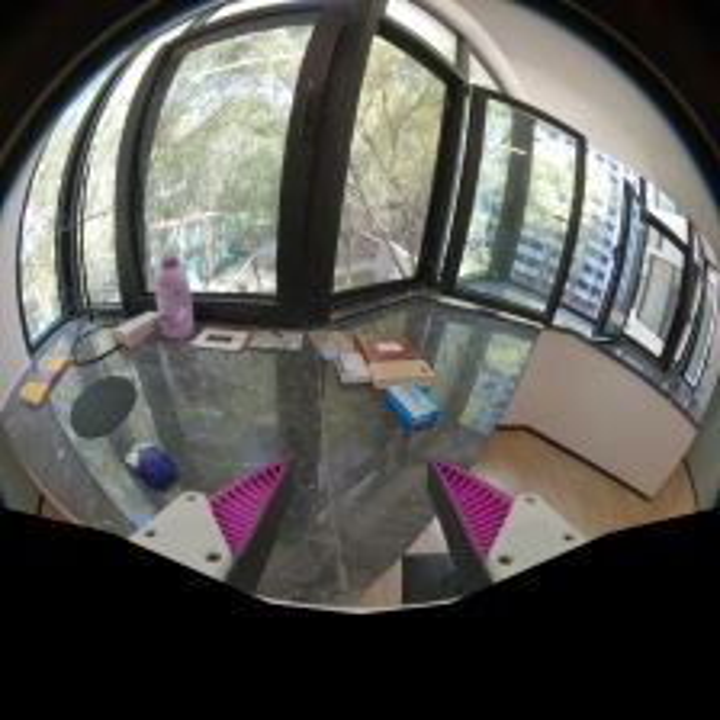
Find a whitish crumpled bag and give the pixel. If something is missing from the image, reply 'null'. null
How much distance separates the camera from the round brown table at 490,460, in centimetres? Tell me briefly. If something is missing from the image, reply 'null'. null
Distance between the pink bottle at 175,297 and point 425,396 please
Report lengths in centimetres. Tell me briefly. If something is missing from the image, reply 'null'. The pink bottle at 175,297 and point 425,396 are 70.5 cm apart.
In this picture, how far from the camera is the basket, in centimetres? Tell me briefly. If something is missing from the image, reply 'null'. null
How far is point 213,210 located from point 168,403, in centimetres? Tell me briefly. The actual distance between point 213,210 and point 168,403 is close to 57.8 cm.
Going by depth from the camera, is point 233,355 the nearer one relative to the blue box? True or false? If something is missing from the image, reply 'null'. false
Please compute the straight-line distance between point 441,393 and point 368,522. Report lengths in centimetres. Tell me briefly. Point 368,522 lies at a distance from point 441,393 of about 38.3 cm.
